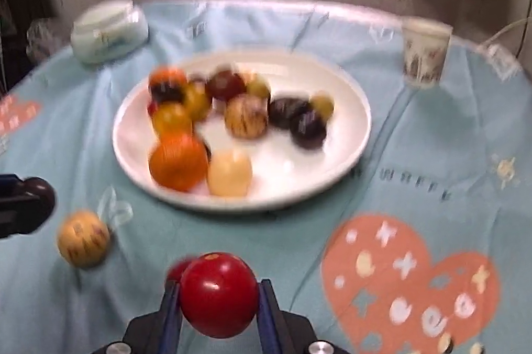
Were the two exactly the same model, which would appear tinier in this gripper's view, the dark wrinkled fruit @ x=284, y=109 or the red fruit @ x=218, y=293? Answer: the dark wrinkled fruit
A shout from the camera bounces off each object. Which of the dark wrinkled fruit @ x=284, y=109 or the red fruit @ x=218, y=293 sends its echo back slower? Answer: the dark wrinkled fruit
